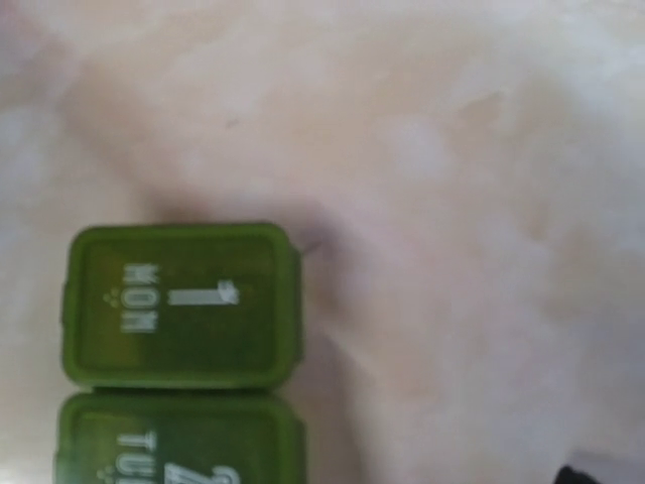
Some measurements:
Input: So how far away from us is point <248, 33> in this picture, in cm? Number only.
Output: 13.0
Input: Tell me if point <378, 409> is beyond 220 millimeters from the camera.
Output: no
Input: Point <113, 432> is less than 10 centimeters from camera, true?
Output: yes
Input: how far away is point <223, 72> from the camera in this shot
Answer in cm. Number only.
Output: 12.6
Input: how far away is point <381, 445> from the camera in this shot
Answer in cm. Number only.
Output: 10.1
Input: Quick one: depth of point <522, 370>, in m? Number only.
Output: 0.105
